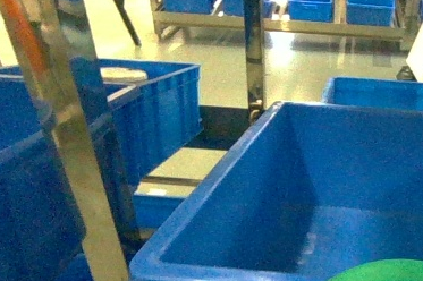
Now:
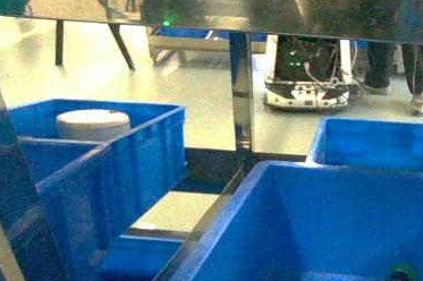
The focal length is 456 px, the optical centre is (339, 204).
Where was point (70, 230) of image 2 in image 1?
hidden
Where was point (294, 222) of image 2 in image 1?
[307, 158]
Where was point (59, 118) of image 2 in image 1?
hidden
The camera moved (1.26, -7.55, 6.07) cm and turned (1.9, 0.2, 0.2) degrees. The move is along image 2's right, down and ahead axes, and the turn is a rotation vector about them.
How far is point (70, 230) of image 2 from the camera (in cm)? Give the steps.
Same point in image 1: hidden, so can't triangulate
Estimated depth ≈ 57.0 cm
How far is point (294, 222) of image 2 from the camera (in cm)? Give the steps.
Same point in image 1: (307, 158)
Lens distortion: small
Without the rotation = (307, 158) rotated by (-1.9, -0.2, -0.2) degrees = (305, 173)
Shift in y = 173 − 222 = -49 px
Pixels from centre = 173 − 204 = -31 px
Depth = (focal length × move down − pixels from centre × move ahead) / shift = (456 × (-7.55) − (-31) × 6.07) / (-49) = (-3442.8 − (-188.17)) / (-49) = -3254.63 / (-49) = 66.4 cm
